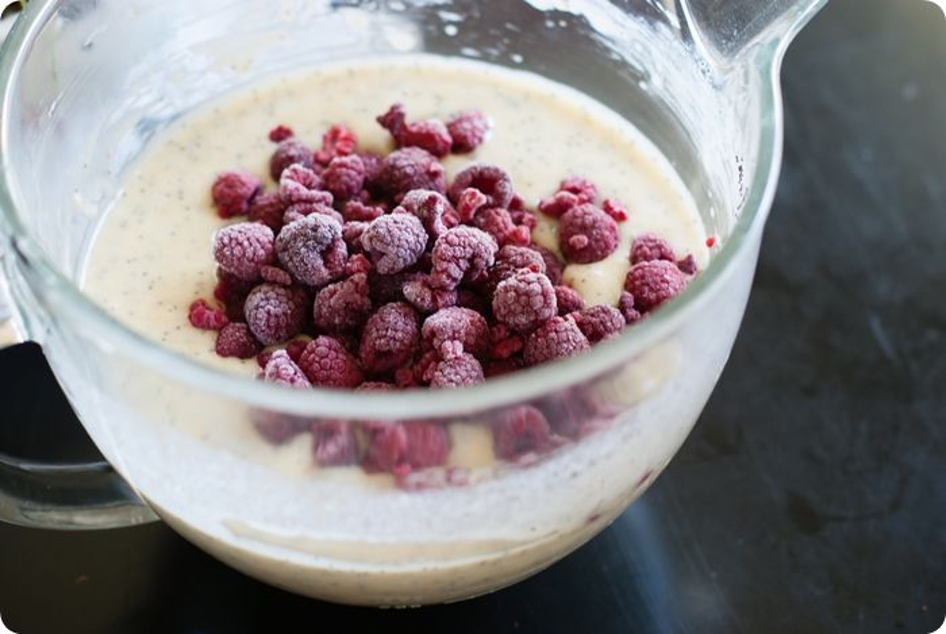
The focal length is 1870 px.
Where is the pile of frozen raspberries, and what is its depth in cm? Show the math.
Pixel: (412, 262)
Endpoints: (214, 254), (692, 271)
Apparent size = sqrt((692 - 214)^2 + (271 - 254)^2) = 478 px
Actual size: about 14.1 cm
Distance = focal length * actual size / apparent size = 1870 * 14.1 / 478 = 55.2 cm
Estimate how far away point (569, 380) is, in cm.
45.4
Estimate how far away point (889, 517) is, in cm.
60.9
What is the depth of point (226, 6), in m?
0.65
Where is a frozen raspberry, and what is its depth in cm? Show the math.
Pixel: (389, 338)
Endpoints: (370, 372), (408, 304)
Apparent size = sqrt((408 - 370)^2 + (372 - 304)^2) = 78 px
Actual size: about 2.2 cm
Distance = focal length * actual size / apparent size = 1870 * 2.2 / 78 = 52.7 cm
